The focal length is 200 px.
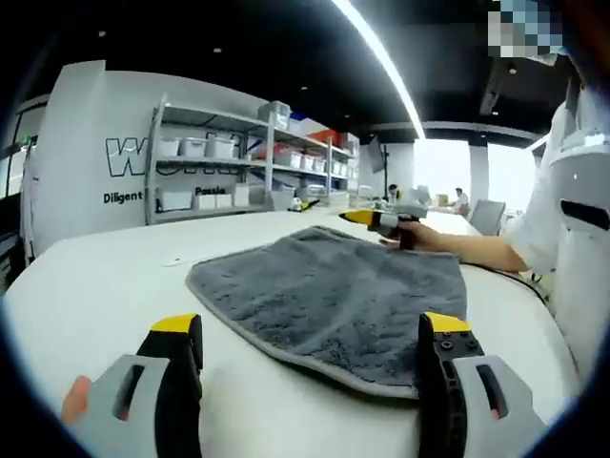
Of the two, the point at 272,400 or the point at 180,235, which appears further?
the point at 180,235

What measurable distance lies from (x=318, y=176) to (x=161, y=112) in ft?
11.09

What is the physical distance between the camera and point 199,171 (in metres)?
2.32

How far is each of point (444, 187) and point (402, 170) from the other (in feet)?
4.64

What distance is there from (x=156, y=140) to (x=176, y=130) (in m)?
0.80

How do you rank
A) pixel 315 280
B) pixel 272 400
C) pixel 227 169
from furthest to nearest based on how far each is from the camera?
pixel 227 169 → pixel 315 280 → pixel 272 400

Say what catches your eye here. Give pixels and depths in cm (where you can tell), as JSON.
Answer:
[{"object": "grey towel", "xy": [334, 296], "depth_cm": 19.9}, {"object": "chair", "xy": [488, 216]}, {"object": "white table", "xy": [105, 286]}]

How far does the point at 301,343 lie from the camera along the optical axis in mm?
131

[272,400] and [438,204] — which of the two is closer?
[272,400]

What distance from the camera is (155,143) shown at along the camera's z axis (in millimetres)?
1319

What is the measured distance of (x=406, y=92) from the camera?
2.42m

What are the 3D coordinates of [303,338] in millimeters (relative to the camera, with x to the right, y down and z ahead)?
(-4, 82, 136)

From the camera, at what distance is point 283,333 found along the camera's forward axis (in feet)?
0.47

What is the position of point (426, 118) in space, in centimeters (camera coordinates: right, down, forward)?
(294.7, -275.3, 390.6)

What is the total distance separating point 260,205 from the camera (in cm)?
260.7

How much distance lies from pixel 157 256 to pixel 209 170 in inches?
98.57

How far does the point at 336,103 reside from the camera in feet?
11.39

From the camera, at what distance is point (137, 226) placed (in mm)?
1706
